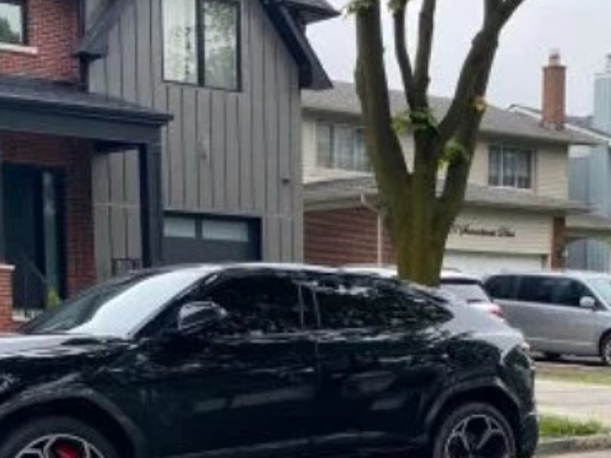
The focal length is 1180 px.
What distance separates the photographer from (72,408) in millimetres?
6667

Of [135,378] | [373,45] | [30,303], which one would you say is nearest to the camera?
[135,378]

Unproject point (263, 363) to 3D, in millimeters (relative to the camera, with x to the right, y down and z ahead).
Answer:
(-250, 826, 7258)

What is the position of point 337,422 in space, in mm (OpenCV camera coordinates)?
(202, 1230, 7486)

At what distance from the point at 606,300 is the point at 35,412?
621 inches

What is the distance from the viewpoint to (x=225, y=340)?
7.20 m

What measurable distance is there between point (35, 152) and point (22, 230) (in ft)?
4.56

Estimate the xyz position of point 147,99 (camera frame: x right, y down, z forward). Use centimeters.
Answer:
(-278, -229, 2174)

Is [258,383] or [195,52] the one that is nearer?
[258,383]

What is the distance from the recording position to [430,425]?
7857mm

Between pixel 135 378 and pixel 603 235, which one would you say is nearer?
pixel 135 378

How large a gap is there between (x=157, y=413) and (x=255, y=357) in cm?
73

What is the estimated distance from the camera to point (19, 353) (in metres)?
6.60

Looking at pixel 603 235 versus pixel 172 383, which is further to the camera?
pixel 603 235

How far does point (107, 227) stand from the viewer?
21.5m

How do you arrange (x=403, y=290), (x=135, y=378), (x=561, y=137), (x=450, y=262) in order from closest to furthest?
1. (x=135, y=378)
2. (x=403, y=290)
3. (x=450, y=262)
4. (x=561, y=137)

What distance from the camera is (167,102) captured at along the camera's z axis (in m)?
22.0

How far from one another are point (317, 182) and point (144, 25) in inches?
356

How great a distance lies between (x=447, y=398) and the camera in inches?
312

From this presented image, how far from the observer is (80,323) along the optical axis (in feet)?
24.2

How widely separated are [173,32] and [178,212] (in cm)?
326

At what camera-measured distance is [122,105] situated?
1955cm

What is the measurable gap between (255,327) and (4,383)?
1612 millimetres
